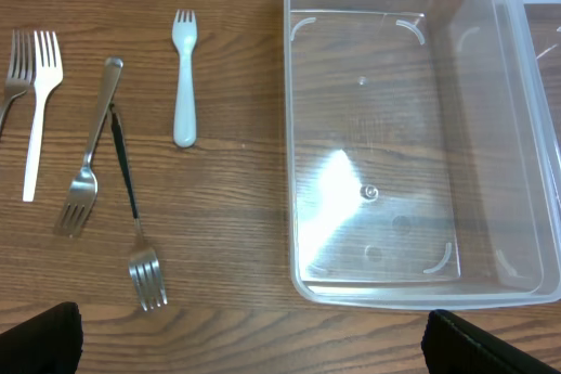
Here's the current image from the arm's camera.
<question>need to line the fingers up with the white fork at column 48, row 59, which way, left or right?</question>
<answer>Left</answer>
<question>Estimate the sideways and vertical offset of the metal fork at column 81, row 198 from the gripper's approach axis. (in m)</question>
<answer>Left: 0.159m and down: 0.073m</answer>
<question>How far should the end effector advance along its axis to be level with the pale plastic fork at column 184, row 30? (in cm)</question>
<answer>33.5cm</answer>
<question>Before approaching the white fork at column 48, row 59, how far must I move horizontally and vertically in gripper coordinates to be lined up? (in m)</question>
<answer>Left: 0.211m and up: 0.041m</answer>
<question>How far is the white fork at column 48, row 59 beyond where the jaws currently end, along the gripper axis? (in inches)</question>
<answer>12.2in</answer>
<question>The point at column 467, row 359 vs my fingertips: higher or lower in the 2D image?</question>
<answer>Lower</answer>
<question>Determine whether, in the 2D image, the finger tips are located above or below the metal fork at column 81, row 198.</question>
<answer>Below</answer>
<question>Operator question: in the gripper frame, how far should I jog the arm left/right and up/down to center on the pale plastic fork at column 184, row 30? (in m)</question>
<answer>Left: 0.073m and up: 0.066m</answer>
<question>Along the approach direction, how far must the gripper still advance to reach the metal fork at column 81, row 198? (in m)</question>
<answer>0.219m</answer>
